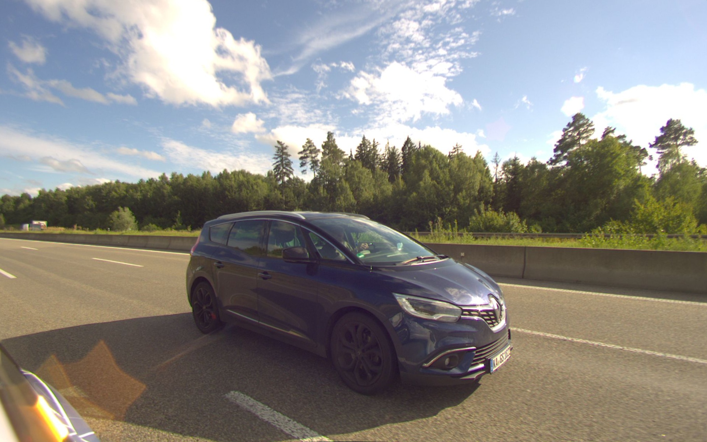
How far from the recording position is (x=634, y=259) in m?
8.11

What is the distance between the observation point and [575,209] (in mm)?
50093

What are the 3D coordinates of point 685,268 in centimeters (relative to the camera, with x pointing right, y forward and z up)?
(694, 755, -98)

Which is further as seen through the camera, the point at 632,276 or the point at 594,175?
the point at 594,175

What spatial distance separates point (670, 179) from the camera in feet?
160

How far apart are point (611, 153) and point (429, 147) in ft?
93.3

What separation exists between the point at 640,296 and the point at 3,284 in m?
14.9

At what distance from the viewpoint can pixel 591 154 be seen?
4893 cm

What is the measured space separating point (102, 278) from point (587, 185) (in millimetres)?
55717

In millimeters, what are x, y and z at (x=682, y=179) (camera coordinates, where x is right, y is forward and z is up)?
(44319, 48629, 5230)

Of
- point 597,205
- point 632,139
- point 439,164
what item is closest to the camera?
point 597,205

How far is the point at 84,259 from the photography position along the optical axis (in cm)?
1685

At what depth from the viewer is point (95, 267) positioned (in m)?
13.3

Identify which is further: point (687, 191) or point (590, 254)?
point (687, 191)

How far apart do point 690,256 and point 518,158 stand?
55.9m

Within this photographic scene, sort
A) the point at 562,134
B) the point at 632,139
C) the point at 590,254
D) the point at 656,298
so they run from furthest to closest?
the point at 562,134 > the point at 632,139 > the point at 590,254 > the point at 656,298

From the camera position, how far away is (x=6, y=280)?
1045 centimetres

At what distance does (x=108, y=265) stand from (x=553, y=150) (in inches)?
2495

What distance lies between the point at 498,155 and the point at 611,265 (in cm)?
5869

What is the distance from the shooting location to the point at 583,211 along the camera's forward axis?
154ft

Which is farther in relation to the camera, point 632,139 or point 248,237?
point 632,139

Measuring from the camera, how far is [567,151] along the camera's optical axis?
55.5 meters

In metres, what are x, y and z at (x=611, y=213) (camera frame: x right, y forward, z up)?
(33.65, 47.01, 0.73)
